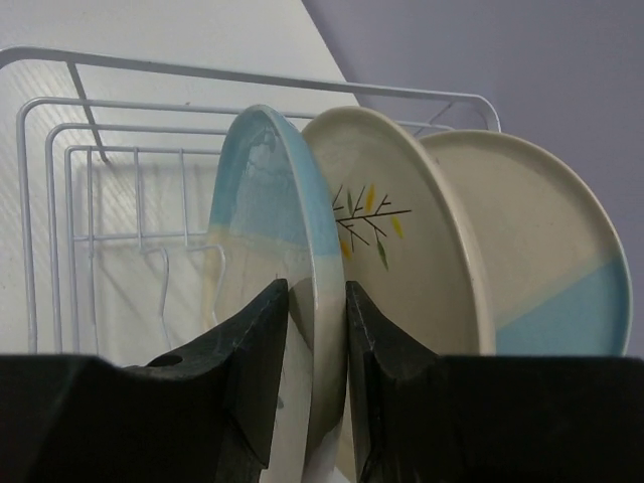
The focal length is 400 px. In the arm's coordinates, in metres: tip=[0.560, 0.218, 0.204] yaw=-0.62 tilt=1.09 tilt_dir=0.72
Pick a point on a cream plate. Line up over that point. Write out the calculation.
Cream plate: at (408, 246)
Going straight down, the gripper lands at: (231, 296)
Gap right in the picture ~ 0.043 m
Gap up in the picture ~ 0.019 m
Picture right, in the arm's axes = (cos(yaw), sin(yaw)) = (cos(-0.62), sin(-0.62)) = (0.814, -0.581)
Picture up, in the arm's axes = (-sin(yaw), cos(yaw)) = (0.581, 0.814)
Move = gap right * picture right + gap up * picture up = 0.043 * (0.814, -0.581) + 0.019 * (0.581, 0.814) = (0.046, -0.010) m
Target = tip + move = (0.560, 0.218) + (0.046, -0.010) = (0.606, 0.208) m
Length of the move = sqrt(0.046**2 + (-0.010)**2) = 0.047 m
Already lined up (within 0.02 m)? 0.047 >= 0.02, so no
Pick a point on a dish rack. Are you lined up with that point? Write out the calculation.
Dish rack: at (95, 136)
Going straight down, the gripper lands at: (231, 296)
Gap right in the picture ~ -0.101 m
Gap up in the picture ~ 0.101 m
Picture right, in the arm's axes = (cos(yaw), sin(yaw)) = (cos(-0.62), sin(-0.62)) = (0.814, -0.581)
Picture up, in the arm's axes = (-sin(yaw), cos(yaw)) = (0.581, 0.814)
Move = gap right * picture right + gap up * picture up = -0.101 * (0.814, -0.581) + 0.101 * (0.581, 0.814) = (-0.024, 0.141) m
Target = tip + move = (0.560, 0.218) + (-0.024, 0.141) = (0.536, 0.359) m
Length of the move = sqrt((-0.024)**2 + 0.141**2) = 0.143 m
Lined up (within 0.02 m)? 0.143 >= 0.02, so no
